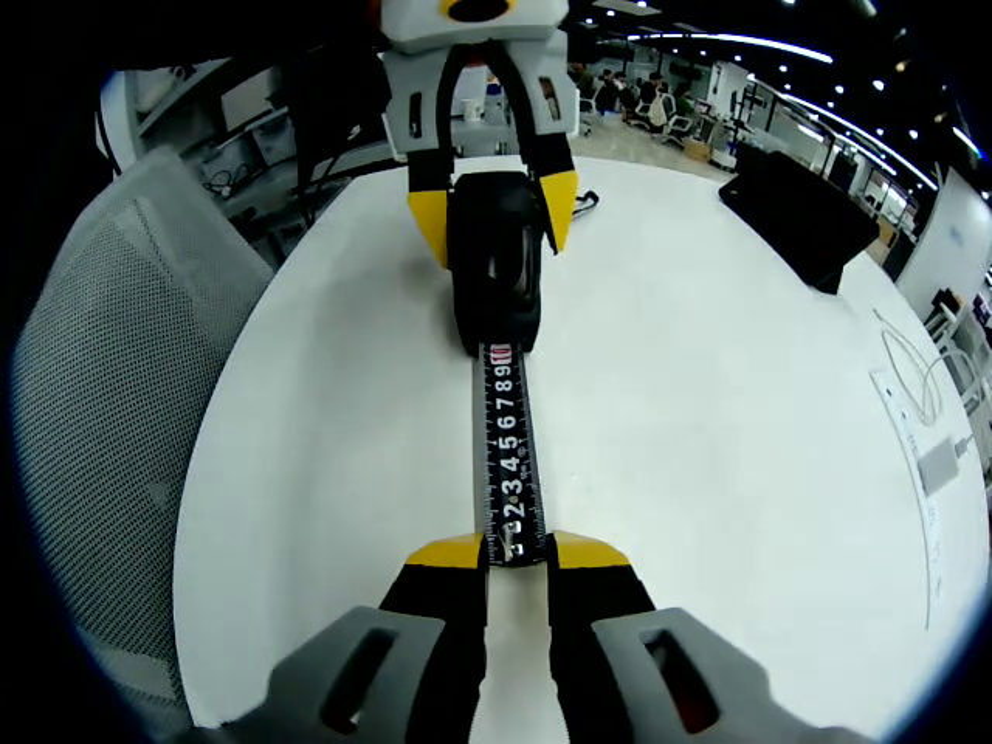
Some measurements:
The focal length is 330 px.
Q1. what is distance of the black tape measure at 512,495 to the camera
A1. Around 124 millimeters.

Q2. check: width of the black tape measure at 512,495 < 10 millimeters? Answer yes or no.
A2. no

